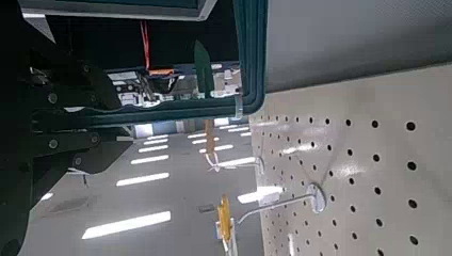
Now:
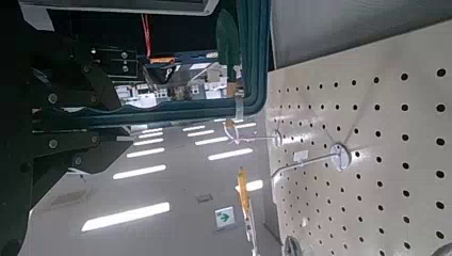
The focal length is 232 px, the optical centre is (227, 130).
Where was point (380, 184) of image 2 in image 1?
[354, 236]
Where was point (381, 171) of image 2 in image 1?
[355, 222]
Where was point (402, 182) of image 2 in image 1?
[376, 240]
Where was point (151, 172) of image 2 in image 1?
[154, 179]
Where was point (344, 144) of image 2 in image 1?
[320, 185]
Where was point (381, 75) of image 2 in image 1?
[352, 118]
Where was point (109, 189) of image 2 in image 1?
[111, 196]
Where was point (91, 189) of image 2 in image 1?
[92, 196]
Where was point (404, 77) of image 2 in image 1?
[375, 124]
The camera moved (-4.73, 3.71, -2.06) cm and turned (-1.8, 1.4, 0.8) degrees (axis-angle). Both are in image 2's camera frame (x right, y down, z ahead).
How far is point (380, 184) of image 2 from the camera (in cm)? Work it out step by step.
In image 1: (354, 236)
Lens distortion: small
Corrected for the turn = (354, 236) rotated by (1.8, -1.4, -0.8) degrees = (346, 224)
Shift in y = 224 - 184 = 40 px
Pixels from centre = 224 - 130 = 94 px
Depth = (focal length * move down - pixels from centre * move ahead) / shift = (232 * 3.71 - 94 * (-2.06)) / 40 = (860.72 - (-193.64)) / 40 = 1054.36 / 40 = 26.4 cm
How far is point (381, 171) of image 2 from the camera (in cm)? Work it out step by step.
In image 1: (355, 222)
Lens distortion: small
Corrected for the turn = (355, 222) rotated by (1.8, -1.4, -0.8) degrees = (347, 211)
Shift in y = 211 - 171 = 40 px
Pixels from centre = 211 - 130 = 81 px
Depth = (focal length * move down - pixels from centre * move ahead) / shift = (232 * 3.71 - 81 * (-2.06)) / 40 = (860.72 - (-166.86)) / 40 = 1027.58 / 40 = 25.7 cm
